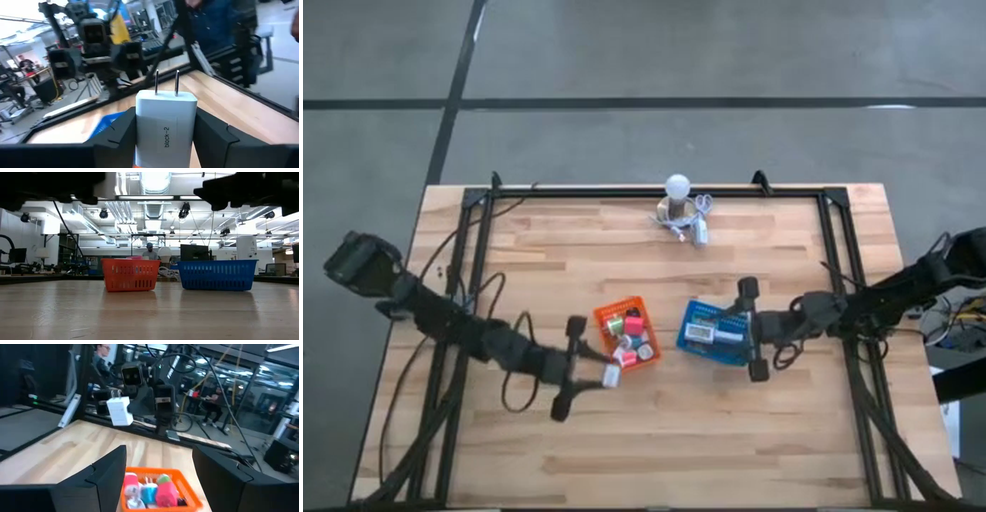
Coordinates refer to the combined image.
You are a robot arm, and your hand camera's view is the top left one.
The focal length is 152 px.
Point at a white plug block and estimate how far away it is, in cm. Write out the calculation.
Pixel: (166, 126)
Edge pixels: (136, 124), (193, 125)
Size in the image = √((193 − 136)² + (125 − 124)²) = 57 px
Real size ≈ 3.2 cm
Distance = focal length × real size / size in the image = 152 × 3.2 / 57 = 8.5 cm
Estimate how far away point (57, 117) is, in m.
0.634
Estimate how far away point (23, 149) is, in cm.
3.5
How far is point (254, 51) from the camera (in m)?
0.661
